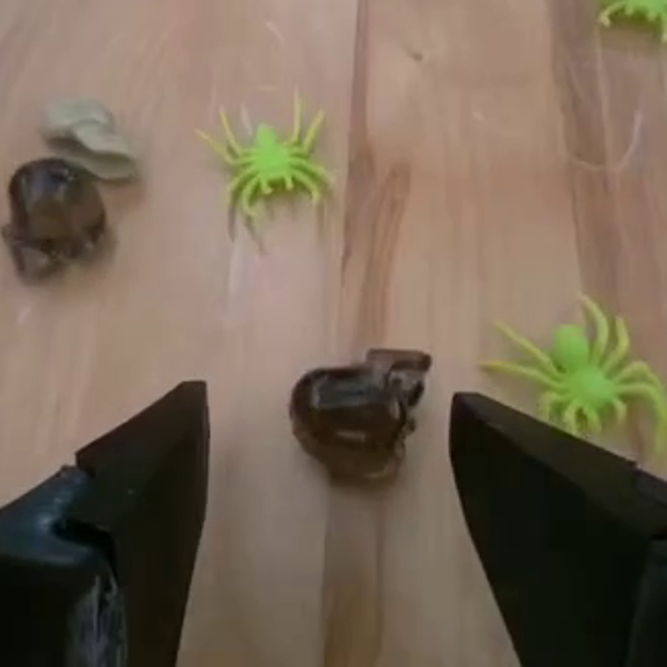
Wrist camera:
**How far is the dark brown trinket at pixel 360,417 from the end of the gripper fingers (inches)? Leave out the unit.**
0.3

